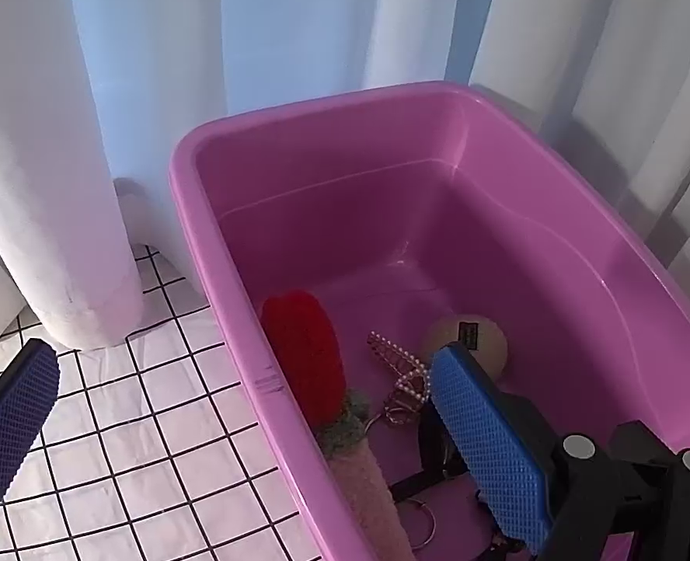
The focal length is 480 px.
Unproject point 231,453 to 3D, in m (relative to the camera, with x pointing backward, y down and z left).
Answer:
(-0.320, 0.126, 0.075)

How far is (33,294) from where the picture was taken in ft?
0.772

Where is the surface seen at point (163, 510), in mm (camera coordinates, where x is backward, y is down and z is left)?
(-283, 162, 114)

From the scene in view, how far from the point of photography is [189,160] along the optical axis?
0.729 feet

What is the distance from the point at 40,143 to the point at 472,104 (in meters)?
0.282

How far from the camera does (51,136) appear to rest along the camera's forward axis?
189 mm

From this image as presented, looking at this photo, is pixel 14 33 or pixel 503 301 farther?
pixel 503 301

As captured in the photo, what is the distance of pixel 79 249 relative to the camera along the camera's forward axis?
243 mm

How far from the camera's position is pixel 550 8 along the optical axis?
287 millimetres

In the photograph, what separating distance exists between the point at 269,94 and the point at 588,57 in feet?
0.880

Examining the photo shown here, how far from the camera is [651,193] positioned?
13.57 inches

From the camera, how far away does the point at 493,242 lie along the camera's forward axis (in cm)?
37.1

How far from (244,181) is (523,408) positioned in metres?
0.213

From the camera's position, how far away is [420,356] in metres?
0.389

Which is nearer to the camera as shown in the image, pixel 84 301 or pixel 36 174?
pixel 36 174

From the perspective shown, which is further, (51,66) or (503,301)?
(503,301)

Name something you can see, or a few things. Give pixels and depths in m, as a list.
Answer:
- black grid [130,508]: 0.277 m
- pink plastic bin [324,127]: 0.273 m

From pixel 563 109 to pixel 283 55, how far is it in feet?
0.810
